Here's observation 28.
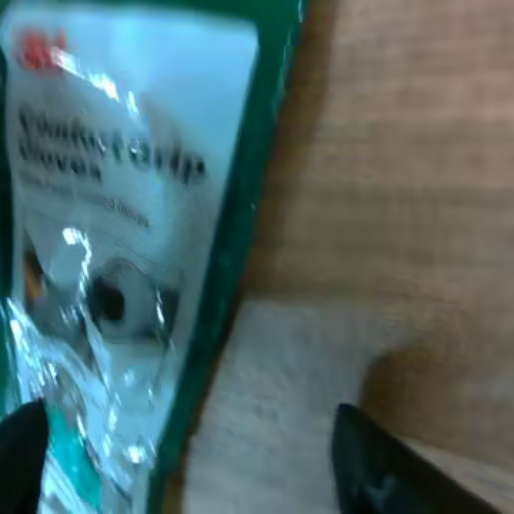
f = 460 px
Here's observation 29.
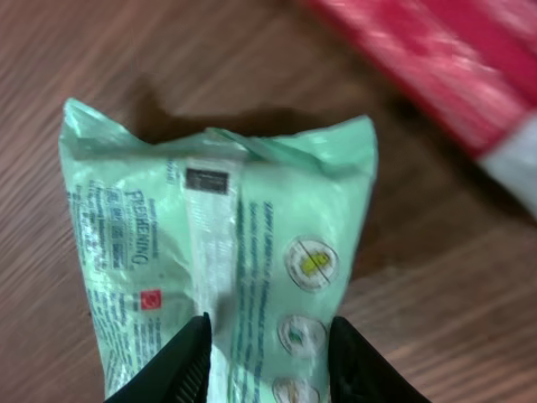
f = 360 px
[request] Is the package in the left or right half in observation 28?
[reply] Left.
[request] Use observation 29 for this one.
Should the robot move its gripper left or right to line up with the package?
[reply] Right.
